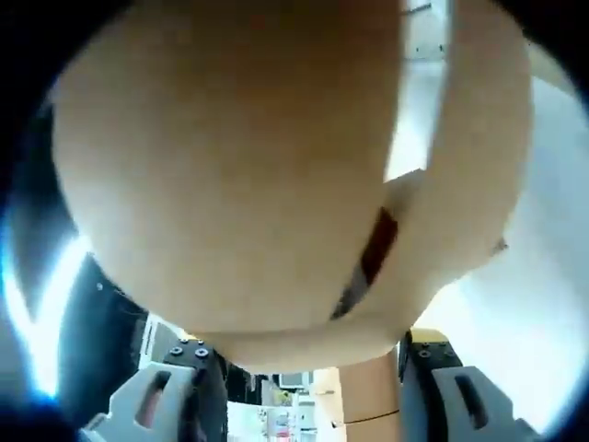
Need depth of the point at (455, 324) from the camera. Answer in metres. 0.125 m, roughly.
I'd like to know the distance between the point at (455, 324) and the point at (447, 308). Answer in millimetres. ~19 mm
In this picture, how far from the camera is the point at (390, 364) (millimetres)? I'd estimate 215 mm.
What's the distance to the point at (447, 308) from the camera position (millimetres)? 140 mm, roughly.
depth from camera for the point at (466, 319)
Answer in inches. 4.5 in, roughly.
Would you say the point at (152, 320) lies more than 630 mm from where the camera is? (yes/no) Yes.
